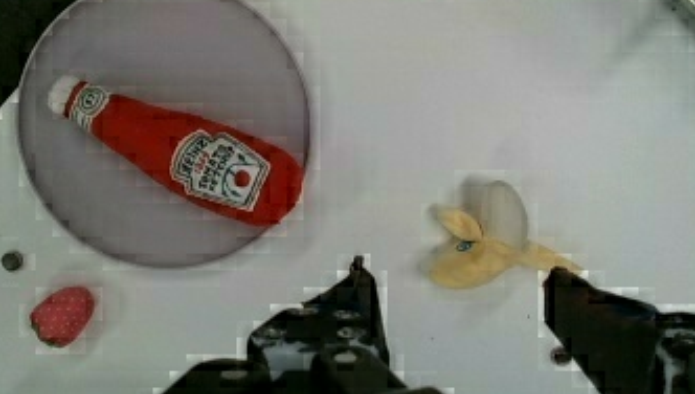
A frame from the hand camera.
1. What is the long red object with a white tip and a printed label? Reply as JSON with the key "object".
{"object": "plush ketchup bottle"}
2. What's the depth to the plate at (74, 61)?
The plate at (74, 61) has a depth from the camera of 54.2 cm.
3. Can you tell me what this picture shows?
Black robot gripper fingers reach over a white surface holding a toy strawberry, a yellowish object with a partly peeled look, and a round grey plate with a plush ketchup bottle on it.
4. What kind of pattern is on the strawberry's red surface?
Small pale dots
